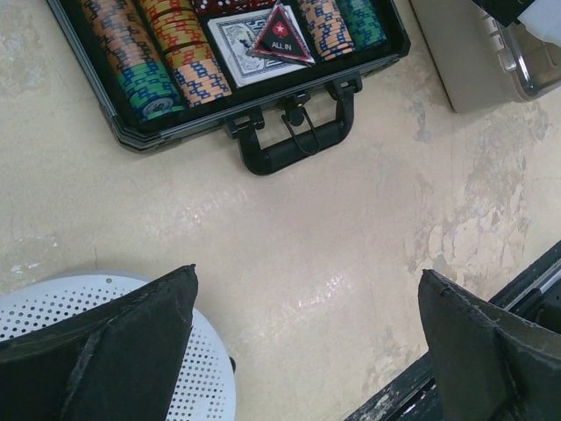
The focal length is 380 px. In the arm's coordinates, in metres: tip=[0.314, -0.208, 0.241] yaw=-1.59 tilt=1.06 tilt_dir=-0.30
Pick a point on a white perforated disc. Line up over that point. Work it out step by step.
White perforated disc: at (200, 372)
Where the gripper would land: (208, 271)
Error right in the image ≈ -0.014 m
Error up in the image ≈ -0.073 m
Image right, in the arm's axes = (cos(yaw), sin(yaw)) = (cos(-1.59), sin(-1.59)) = (-0.019, -1.000)
Image up, in the arm's axes = (-sin(yaw), cos(yaw)) = (1.000, -0.019)
Move = error right × image right + error up × image up = -0.014 × (-0.019, -1.000) + (-0.073) × (1.000, -0.019) = (-0.073, 0.015) m
Goal = tip + move = (0.314, -0.208) + (-0.073, 0.015) = (0.241, -0.193) m
Distance to move = √((-0.073)² + 0.015²) = 0.075 m
Already lined up (within 0.02 m)? 0.075 ≥ 0.02, so no
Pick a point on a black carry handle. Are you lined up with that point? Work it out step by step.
Black carry handle: at (292, 144)
Where the gripper would land: (208, 271)
Error right in the image ≈ 0.071 m
Error up in the image ≈ 0.126 m
Image right, in the arm's axes = (cos(yaw), sin(yaw)) = (cos(-1.59), sin(-1.59)) = (-0.019, -1.000)
Image up, in the arm's axes = (-sin(yaw), cos(yaw)) = (1.000, -0.019)
Move = error right × image right + error up × image up = 0.071 × (-0.019, -1.000) + 0.126 × (1.000, -0.019) = (0.125, -0.073) m
Goal = tip + move = (0.314, -0.208) + (0.125, -0.073) = (0.439, -0.281) m
Distance to move = √(0.125² + (-0.073)²) = 0.145 m
Lined up (within 0.02 m)? 0.145 ≥ 0.02, so no
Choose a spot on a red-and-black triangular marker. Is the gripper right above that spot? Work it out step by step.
Red-and-black triangular marker: at (282, 39)
Where the gripper would land: (208, 271)
Error right in the image ≈ 0.052 m
Error up in the image ≈ 0.226 m
Image right, in the arm's axes = (cos(yaw), sin(yaw)) = (cos(-1.59), sin(-1.59)) = (-0.019, -1.000)
Image up, in the arm's axes = (-sin(yaw), cos(yaw)) = (1.000, -0.019)
Move = error right × image right + error up × image up = 0.052 × (-0.019, -1.000) + 0.226 × (1.000, -0.019) = (0.225, -0.056) m
Goal = tip + move = (0.314, -0.208) + (0.225, -0.056) = (0.539, -0.264) m
Distance to move = √(0.225² + (-0.056)²) = 0.232 m
Lined up (within 0.02 m)? 0.232 ≥ 0.02, so no
